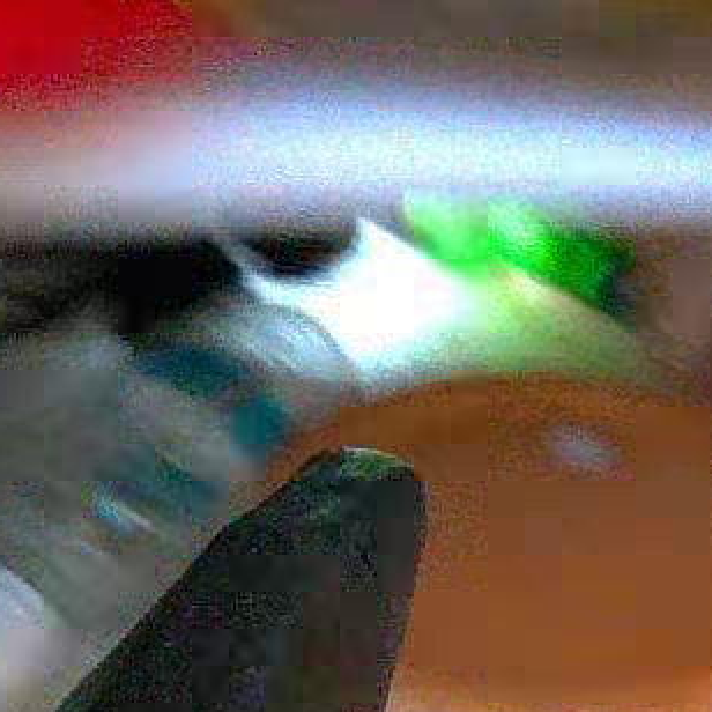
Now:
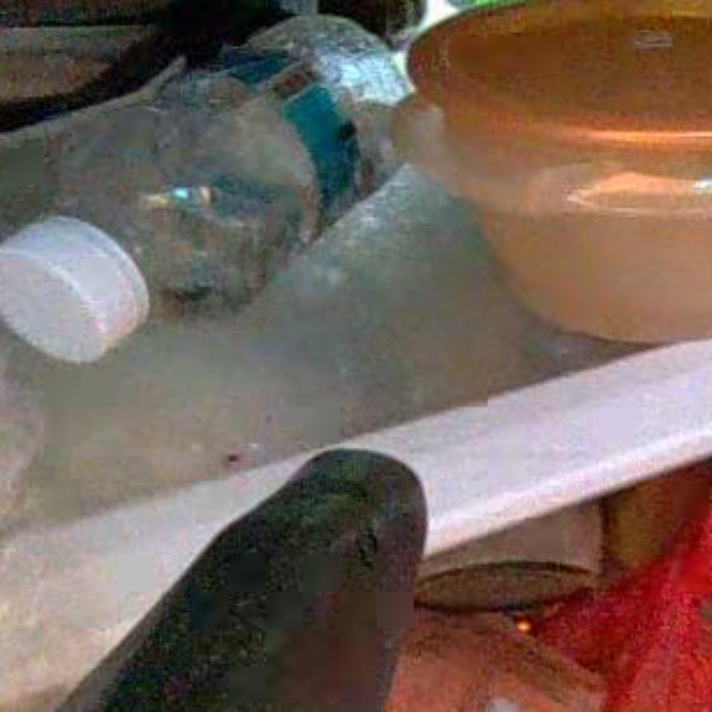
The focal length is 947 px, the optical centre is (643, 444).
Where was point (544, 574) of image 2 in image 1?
out of view
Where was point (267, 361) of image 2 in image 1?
hidden
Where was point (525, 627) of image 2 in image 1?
out of view
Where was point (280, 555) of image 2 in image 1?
on the gripper
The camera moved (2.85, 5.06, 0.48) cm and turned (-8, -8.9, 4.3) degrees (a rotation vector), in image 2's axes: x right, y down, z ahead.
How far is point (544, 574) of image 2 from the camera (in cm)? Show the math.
In image 1: out of view, so can't triangulate
Depth ≈ 36.0 cm
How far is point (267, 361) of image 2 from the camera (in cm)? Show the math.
In image 1: hidden, so can't triangulate
Depth ≈ 23.8 cm
